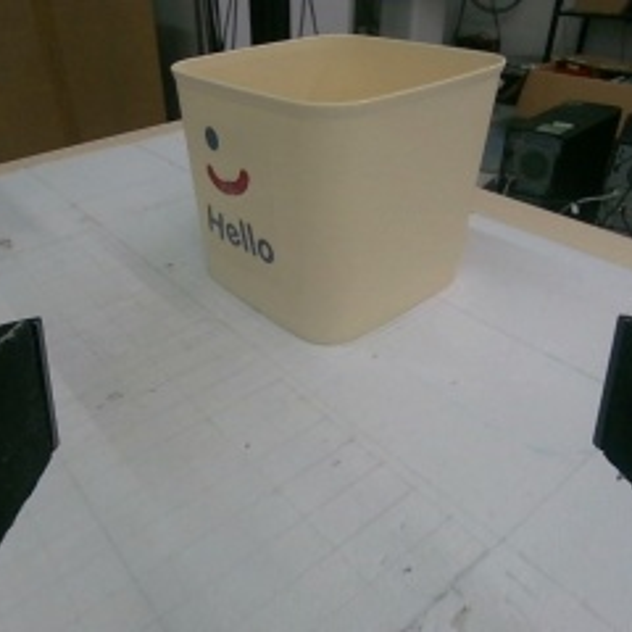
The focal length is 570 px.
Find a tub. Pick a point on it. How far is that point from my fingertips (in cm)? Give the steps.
Where the fingertips would meet: at (307, 348), depth: about 11.2 cm
Tub: at (343, 169), depth: about 28.1 cm
Forward = object depth - fingertip depth = 28.1 - 11.2 = 16.9 cm
Right of the fingertips: about 3.1 cm
Down from the fingertips: about -7.8 cm
Total distance = sqrt(forward^2 + right^2 + down^2) = sqrt(16.9^2 + 3.1^2 + (-7.8)^2) = 18.9 cm
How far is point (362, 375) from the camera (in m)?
0.322
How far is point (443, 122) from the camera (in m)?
0.304
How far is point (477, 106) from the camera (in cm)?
31.6
